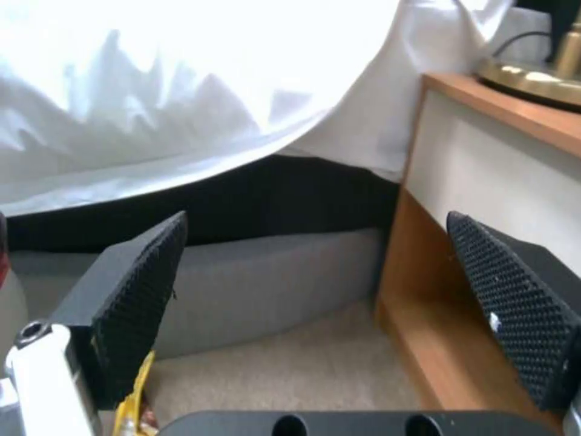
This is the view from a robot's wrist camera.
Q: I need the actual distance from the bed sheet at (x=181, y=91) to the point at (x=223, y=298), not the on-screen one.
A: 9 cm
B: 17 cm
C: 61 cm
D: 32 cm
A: D
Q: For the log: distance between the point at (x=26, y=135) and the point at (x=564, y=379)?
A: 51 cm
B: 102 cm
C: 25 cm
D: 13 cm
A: A
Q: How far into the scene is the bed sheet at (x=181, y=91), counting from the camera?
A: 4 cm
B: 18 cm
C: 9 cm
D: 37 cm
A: D
